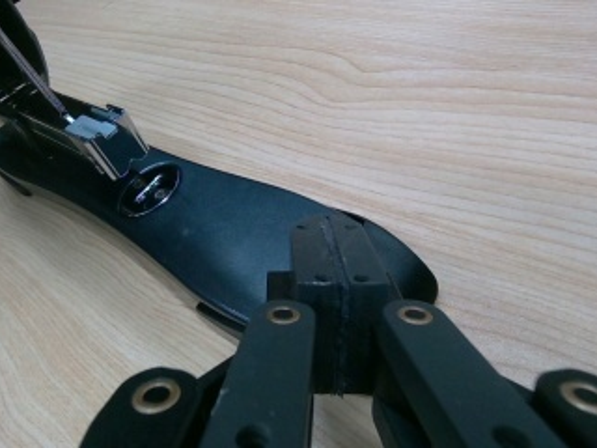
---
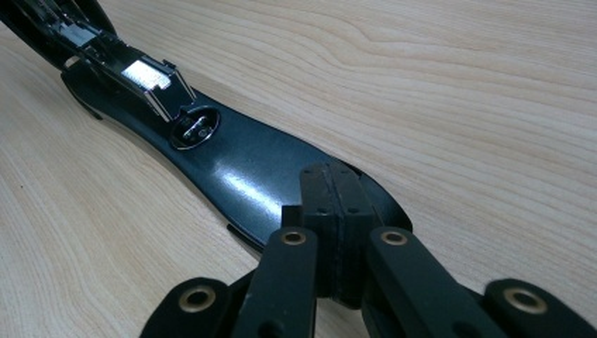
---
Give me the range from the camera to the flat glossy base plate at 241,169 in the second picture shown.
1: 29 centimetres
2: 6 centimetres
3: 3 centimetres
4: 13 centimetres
4: 13 centimetres

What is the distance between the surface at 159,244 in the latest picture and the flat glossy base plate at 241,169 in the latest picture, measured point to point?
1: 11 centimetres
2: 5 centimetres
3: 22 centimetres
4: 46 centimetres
2: 5 centimetres

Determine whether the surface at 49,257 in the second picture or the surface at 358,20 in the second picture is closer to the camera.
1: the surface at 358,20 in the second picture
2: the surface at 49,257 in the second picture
2: the surface at 49,257 in the second picture

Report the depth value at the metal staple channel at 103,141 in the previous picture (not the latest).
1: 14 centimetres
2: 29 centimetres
1: 14 centimetres

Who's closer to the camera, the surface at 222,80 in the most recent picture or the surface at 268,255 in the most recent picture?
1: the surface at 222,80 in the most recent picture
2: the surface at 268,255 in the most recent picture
2: the surface at 268,255 in the most recent picture

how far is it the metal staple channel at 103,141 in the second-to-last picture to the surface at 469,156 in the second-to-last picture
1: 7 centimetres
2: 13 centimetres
2: 13 centimetres

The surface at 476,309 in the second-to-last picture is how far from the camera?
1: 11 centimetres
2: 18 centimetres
1: 11 centimetres

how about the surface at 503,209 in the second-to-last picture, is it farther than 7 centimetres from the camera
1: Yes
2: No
1: Yes

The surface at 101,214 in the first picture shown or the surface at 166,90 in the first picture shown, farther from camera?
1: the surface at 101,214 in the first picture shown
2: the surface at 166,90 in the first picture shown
2: the surface at 166,90 in the first picture shown

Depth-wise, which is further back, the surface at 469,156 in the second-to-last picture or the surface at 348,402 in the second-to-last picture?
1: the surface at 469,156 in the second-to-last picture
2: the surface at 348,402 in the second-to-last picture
1: the surface at 469,156 in the second-to-last picture

